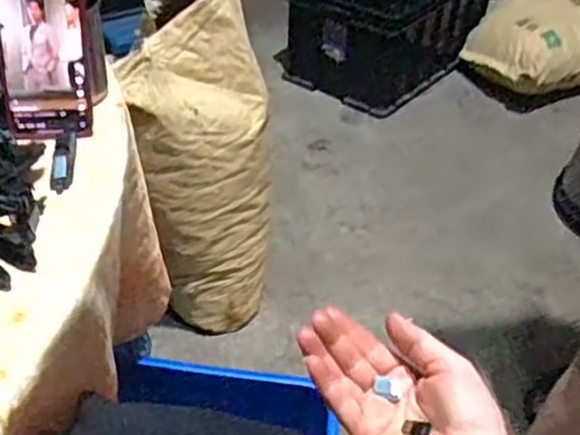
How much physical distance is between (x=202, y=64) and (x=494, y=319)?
0.836 metres

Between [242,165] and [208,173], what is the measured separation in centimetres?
7.7

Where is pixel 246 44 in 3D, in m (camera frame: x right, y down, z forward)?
(-0.080, -0.299, 1.215)

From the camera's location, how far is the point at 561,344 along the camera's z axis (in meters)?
1.498

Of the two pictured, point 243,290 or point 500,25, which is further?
point 500,25

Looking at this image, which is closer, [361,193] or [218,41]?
[218,41]

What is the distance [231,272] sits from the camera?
136.4cm

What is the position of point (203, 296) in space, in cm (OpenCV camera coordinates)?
(-17.8, 16.1, 137.2)

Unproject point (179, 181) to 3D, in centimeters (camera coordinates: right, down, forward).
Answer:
(-19.5, -6.2, 117.8)

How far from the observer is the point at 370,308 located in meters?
1.498

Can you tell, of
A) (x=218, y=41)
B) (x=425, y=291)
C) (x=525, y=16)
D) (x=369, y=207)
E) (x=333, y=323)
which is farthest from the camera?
(x=525, y=16)

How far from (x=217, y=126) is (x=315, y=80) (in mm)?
976

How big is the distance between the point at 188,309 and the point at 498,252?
2.534 feet

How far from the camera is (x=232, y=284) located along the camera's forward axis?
138.9 cm

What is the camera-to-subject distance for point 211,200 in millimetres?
1242

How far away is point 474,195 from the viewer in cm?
189.3

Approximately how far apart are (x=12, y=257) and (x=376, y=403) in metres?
0.274

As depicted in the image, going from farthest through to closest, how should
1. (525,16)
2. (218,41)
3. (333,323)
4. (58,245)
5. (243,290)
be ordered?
(525,16)
(243,290)
(218,41)
(58,245)
(333,323)

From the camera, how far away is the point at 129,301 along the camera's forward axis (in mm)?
909

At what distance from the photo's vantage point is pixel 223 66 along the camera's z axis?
1208 mm

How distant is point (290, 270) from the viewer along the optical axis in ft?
5.163

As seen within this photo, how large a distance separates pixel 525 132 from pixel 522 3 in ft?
1.205

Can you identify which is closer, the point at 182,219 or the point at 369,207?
the point at 182,219
